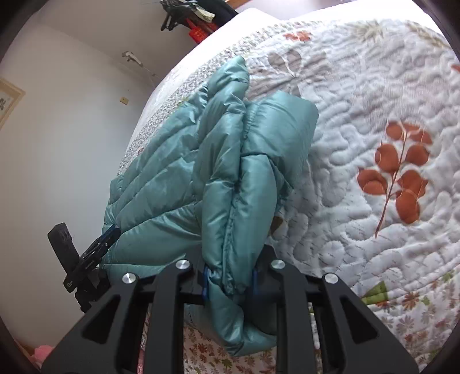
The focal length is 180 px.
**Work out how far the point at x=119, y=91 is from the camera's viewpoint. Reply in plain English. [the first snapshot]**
The camera is 142.7 cm from the point at x=119, y=91.

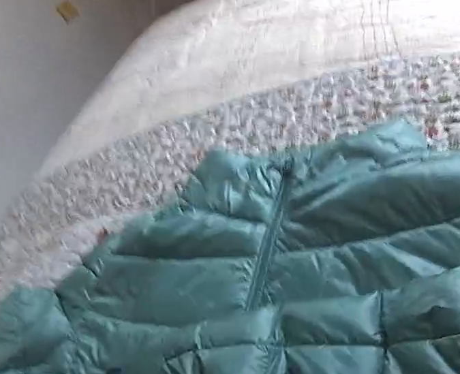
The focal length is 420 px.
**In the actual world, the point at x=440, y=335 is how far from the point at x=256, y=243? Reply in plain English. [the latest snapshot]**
approx 14.9 cm

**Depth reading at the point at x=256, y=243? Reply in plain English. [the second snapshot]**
29.5 cm.

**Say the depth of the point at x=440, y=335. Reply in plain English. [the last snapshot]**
It's roughly 17.6 cm from the lens.

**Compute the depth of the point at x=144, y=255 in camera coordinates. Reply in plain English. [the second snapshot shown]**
It's roughly 34.1 cm from the lens.

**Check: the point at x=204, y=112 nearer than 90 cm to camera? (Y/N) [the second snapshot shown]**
Y

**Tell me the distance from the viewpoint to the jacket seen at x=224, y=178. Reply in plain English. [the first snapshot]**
The jacket seen at x=224, y=178 sits about 10.7 cm away.

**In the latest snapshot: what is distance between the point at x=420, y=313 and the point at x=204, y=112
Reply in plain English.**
Roughly 41.4 cm in a straight line.

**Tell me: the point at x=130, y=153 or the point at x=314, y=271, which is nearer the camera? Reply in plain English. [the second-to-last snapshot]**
Closer: the point at x=314, y=271

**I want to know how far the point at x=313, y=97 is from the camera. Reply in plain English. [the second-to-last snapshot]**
The point at x=313, y=97 sits about 16.6 cm away.

